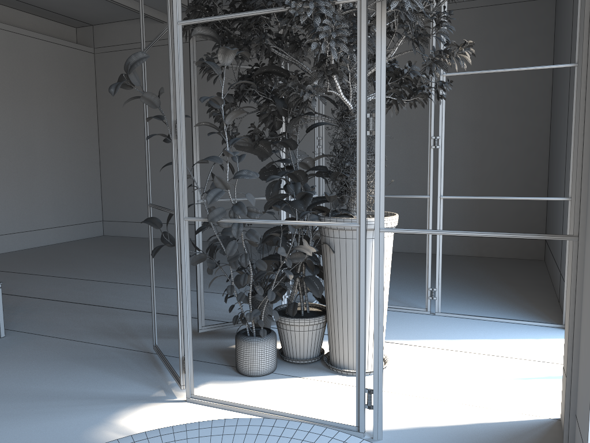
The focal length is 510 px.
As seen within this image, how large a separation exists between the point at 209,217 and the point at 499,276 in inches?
191

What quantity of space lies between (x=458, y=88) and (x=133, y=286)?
18.2 feet

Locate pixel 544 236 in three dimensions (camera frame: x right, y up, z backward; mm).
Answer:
(1118, -68, -2287)

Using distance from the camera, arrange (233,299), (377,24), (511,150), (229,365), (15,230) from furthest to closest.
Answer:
(15,230) → (511,150) → (233,299) → (229,365) → (377,24)

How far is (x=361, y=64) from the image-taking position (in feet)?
8.27

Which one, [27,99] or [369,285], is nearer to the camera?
[369,285]

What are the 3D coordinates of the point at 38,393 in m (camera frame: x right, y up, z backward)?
(-1.65, -1.11, -3.29)

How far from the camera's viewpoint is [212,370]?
3.64 meters

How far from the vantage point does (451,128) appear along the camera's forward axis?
26.1ft

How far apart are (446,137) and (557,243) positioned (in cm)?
280

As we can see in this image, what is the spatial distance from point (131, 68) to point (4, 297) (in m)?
3.99

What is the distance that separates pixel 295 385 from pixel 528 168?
5.76 metres

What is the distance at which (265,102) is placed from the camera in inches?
152

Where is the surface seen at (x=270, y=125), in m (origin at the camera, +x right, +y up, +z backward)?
(-0.19, 0.76, -4.03)

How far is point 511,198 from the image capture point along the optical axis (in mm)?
4552

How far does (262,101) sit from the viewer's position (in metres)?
9.15

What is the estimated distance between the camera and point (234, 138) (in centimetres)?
282

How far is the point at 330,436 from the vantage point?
2.01 meters

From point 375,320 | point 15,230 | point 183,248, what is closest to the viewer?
point 375,320

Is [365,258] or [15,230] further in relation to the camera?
[15,230]

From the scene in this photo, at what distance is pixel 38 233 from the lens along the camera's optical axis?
9405 mm

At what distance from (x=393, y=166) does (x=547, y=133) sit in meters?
2.29
